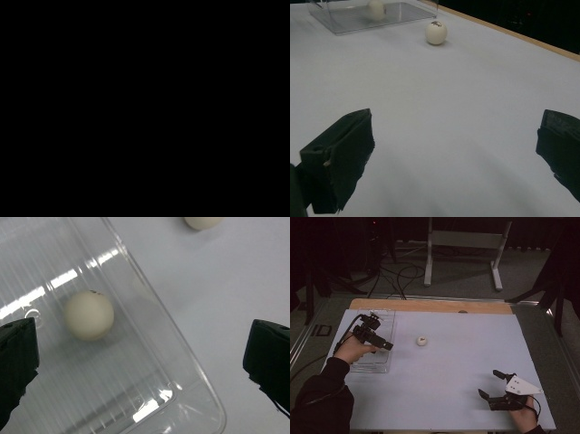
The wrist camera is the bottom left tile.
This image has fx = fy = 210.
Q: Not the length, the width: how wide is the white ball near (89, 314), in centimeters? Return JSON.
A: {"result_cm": 4.1}
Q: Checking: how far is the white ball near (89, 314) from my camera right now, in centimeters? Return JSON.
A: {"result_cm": 16.9}
